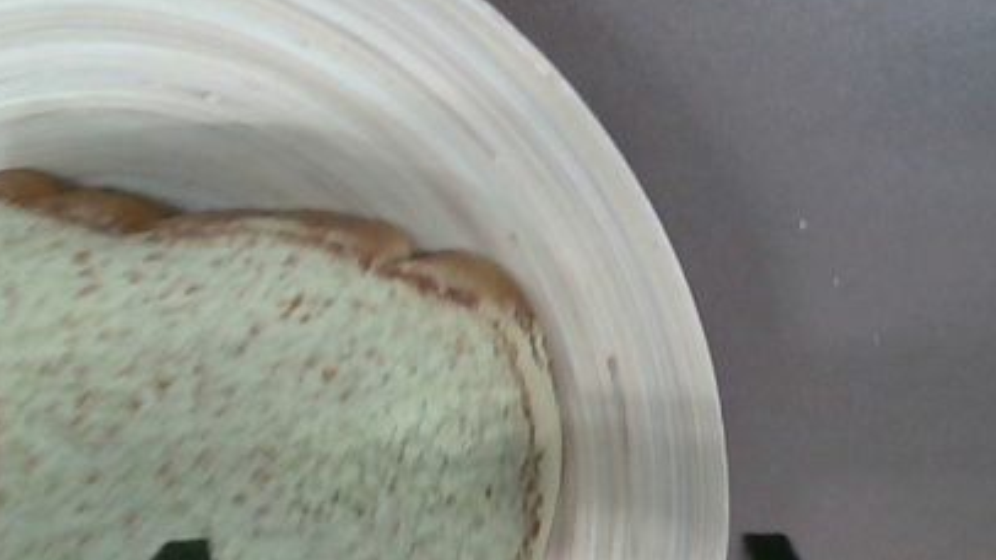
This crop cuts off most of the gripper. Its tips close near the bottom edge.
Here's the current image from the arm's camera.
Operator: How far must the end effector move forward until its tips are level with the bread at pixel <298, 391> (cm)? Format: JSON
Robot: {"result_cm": 4.8}
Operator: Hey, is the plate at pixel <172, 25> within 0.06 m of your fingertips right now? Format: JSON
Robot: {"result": false}
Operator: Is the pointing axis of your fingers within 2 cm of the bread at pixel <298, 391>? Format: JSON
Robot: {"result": false}
